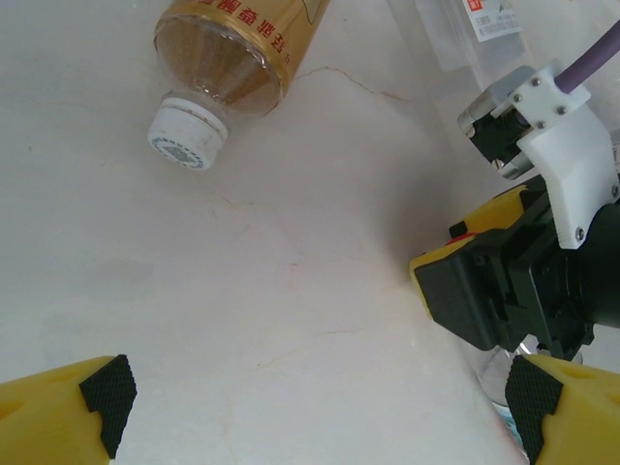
Operator: Which one's closer to the fingers, the orange-brown bottle located at <231, 53> or the white cap located at <188, 135>? Answer in a sentence.
Robot: That would be the white cap.
